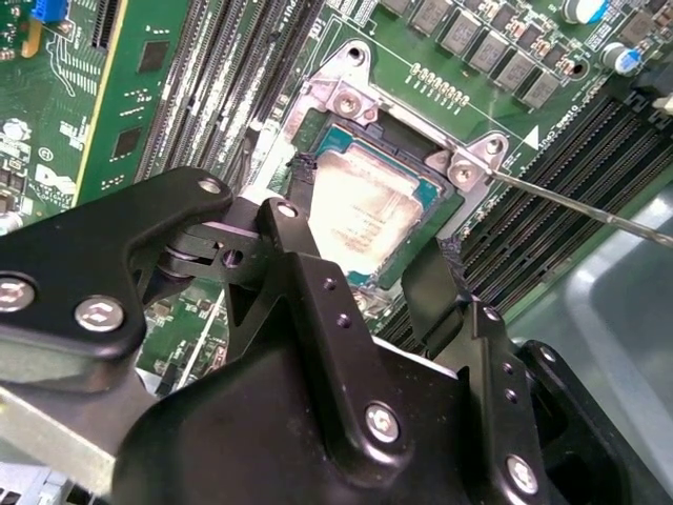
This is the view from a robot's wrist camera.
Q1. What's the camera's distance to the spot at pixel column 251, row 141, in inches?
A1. 5.7

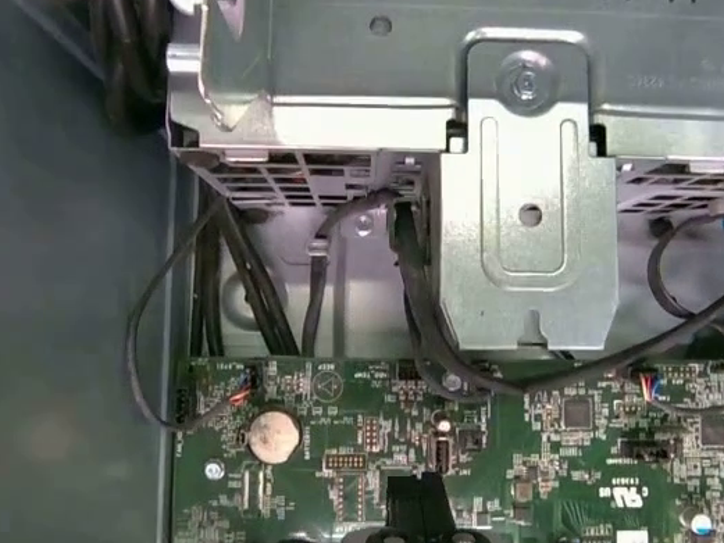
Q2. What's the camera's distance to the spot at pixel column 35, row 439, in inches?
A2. 5.2

